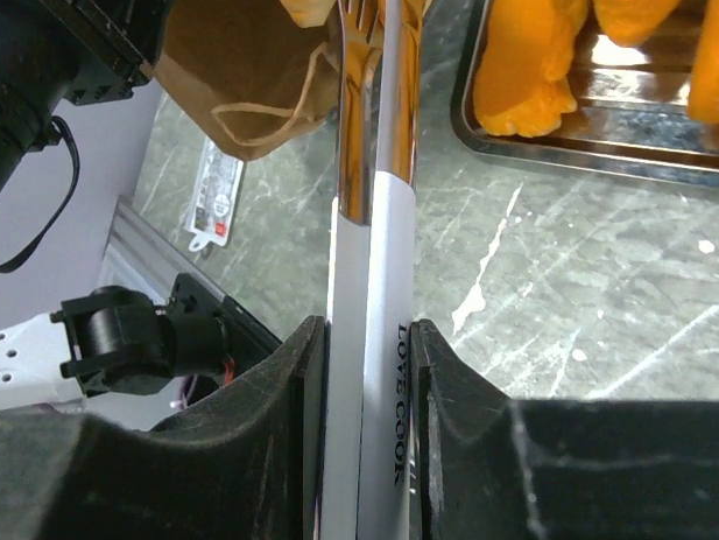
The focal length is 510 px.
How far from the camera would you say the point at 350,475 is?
120mm

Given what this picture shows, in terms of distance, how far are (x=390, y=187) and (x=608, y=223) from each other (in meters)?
0.21

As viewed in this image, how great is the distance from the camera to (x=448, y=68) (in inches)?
14.84

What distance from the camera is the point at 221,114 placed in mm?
364

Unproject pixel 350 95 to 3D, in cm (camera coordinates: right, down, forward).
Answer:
(-0.3, -5.4, 15.7)

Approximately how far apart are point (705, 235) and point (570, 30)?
14.1cm

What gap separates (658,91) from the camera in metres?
0.28

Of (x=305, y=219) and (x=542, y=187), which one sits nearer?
(x=542, y=187)

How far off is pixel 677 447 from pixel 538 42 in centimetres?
31.2

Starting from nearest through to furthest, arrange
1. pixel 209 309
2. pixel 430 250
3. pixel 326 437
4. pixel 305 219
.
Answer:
pixel 326 437, pixel 430 250, pixel 305 219, pixel 209 309

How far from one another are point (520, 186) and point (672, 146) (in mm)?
93

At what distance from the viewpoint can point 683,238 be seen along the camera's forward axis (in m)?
0.27

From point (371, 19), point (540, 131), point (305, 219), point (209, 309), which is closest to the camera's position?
point (371, 19)

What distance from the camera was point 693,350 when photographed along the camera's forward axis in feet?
0.87

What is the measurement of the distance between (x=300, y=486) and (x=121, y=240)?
2.236ft

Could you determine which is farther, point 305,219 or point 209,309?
point 209,309

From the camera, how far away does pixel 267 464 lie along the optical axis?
7.2 cm

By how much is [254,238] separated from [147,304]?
11.8 centimetres

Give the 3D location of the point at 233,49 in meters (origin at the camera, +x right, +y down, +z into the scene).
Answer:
(-0.090, -0.159, 0.368)

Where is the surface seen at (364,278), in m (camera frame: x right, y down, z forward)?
(0.001, 0.002, 0.137)

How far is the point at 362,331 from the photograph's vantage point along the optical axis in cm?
13.2

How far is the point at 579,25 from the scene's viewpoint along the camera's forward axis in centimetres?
29.7

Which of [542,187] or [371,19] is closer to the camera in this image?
[371,19]
